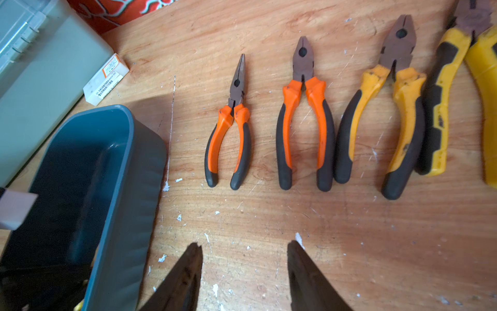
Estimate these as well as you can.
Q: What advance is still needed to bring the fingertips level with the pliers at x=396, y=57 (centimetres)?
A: 12.2 centimetres
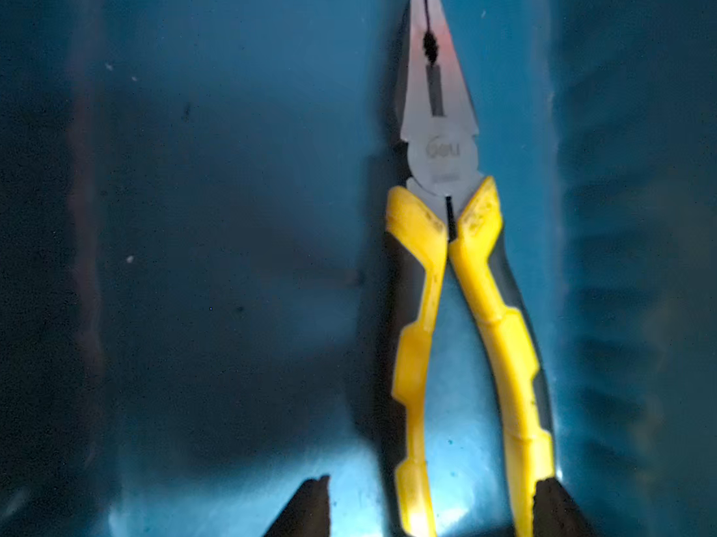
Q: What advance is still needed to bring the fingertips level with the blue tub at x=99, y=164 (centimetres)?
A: 4.6 centimetres
